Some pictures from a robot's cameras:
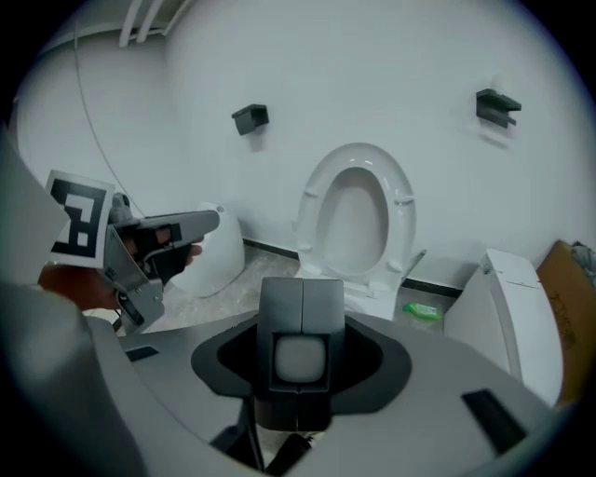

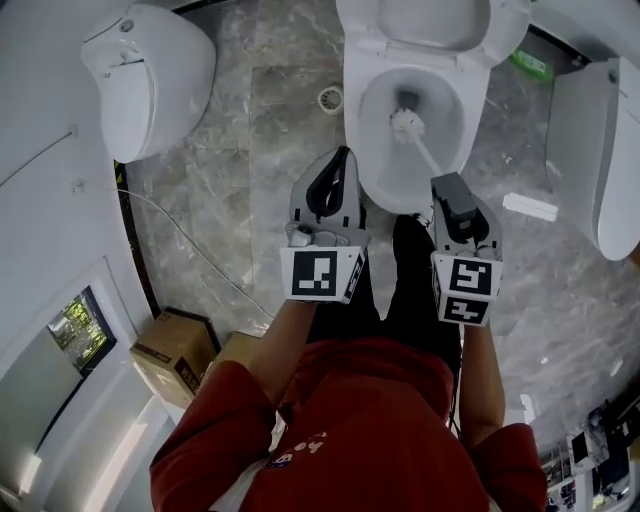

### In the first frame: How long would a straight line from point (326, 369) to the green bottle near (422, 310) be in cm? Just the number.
97.2

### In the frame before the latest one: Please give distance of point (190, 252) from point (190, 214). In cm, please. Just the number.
6.4

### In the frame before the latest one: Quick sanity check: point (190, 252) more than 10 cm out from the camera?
Yes

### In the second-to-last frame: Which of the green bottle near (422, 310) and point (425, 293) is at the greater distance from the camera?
point (425, 293)

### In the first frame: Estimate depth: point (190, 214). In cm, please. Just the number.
14.2

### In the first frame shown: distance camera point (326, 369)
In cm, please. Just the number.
6.5

